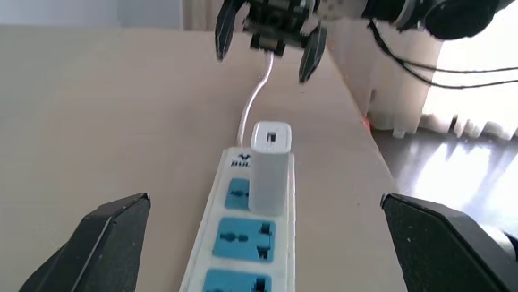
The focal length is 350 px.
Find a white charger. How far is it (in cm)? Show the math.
Pixel: (272, 135)
Edge pixels: (268, 216), (271, 122)
Size in pixels = sqrt((271 - 268)**2 + (216 - 122)**2) = 94 px
Actual size ~ 6.0 cm
Depth = focal length * actual size / size in pixels = 350 * 6.0 / 94 = 22.3 cm
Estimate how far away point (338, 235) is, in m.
0.258
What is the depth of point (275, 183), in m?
0.211
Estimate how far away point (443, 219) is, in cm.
7.7
